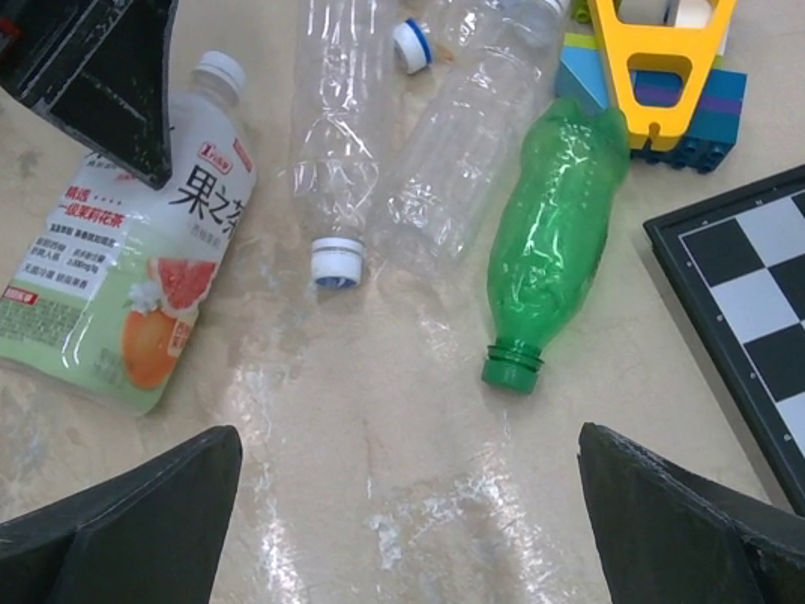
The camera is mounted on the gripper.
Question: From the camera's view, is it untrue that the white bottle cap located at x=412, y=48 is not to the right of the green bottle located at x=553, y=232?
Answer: no

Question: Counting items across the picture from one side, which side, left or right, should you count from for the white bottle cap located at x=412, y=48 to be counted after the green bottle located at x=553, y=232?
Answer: right

